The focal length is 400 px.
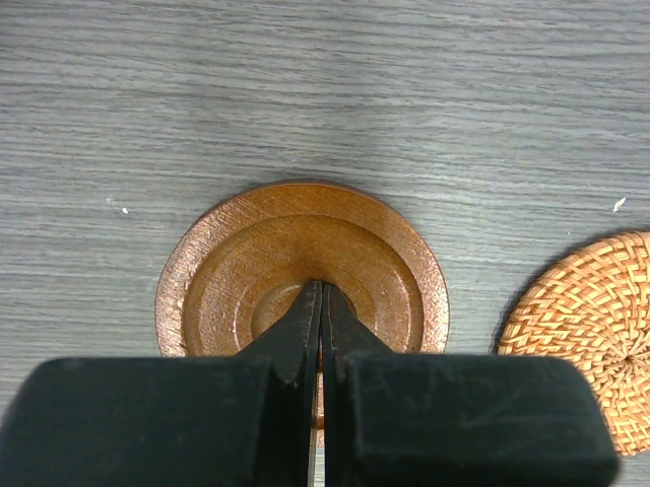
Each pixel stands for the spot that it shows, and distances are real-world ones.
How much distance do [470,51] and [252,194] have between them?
0.287ft

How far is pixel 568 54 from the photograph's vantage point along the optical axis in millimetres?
134

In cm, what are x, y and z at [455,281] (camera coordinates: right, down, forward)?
(5.1, 1.4, 15.7)

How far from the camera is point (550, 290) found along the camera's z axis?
0.154 metres

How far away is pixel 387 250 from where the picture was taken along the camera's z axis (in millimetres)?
143

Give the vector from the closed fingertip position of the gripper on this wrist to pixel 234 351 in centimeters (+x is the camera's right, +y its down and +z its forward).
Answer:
(-3.2, 2.4, 0.1)

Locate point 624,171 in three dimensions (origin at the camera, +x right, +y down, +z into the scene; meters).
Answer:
(0.111, -0.027, 0.147)

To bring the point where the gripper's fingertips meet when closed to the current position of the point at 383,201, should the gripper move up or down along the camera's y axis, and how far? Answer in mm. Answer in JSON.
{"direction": "up", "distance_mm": 33}

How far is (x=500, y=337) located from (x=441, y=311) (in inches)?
1.48

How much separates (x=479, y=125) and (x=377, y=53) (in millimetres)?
44

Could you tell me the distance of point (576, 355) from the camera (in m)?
0.161

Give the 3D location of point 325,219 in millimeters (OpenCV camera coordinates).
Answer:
(0, -9, 139)

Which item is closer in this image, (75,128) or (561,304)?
(75,128)

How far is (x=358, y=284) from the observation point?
0.148 metres

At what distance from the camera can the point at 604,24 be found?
132 mm

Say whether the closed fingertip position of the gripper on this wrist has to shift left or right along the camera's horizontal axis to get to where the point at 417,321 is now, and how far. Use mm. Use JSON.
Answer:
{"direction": "right", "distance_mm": 37}

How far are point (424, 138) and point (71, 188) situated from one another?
0.126 meters

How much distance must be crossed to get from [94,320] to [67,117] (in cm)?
7.6

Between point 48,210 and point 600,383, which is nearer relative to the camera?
point 48,210

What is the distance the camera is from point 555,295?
0.504 ft

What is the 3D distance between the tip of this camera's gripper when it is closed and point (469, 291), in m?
0.060

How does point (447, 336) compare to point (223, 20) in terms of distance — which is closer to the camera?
point (223, 20)

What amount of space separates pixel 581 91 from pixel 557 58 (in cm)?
1.5

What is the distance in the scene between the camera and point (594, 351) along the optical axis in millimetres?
162

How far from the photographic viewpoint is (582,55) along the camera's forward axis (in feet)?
0.440
